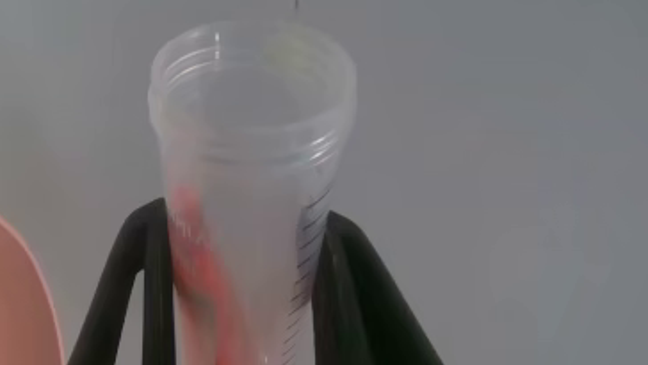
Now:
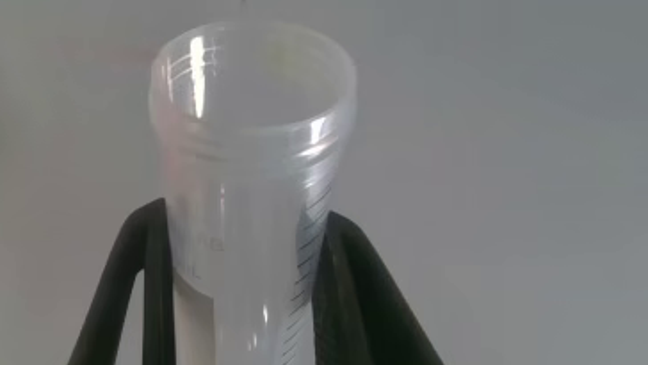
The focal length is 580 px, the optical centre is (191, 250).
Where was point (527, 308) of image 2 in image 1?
out of view
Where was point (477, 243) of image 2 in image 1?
[617, 183]
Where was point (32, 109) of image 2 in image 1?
[130, 162]
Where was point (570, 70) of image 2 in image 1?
out of view
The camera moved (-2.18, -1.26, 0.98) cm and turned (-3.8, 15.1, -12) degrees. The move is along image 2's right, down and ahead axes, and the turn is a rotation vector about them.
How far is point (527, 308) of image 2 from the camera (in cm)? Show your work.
Same point in image 1: out of view, so can't triangulate
Estimated depth: about 31.0 cm
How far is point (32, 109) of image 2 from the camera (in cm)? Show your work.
Same point in image 1: (130, 162)
Lens distortion: small
Without the rotation = (130, 162) rotated by (3.8, -15.1, 12) degrees = (-8, 87)
Disparity in x = -8 - 32 = -40 px
Pixels from centre = -8 - 191 = -199 px
Depth = (focal length * move right - pixels from centre * move ahead) / disparity = (580 * (-2.18) - (-199) * 0.98) / (-40) = (-1264.4 - (-195.02)) / (-40) = -1069.38 / (-40) = 26.7 cm
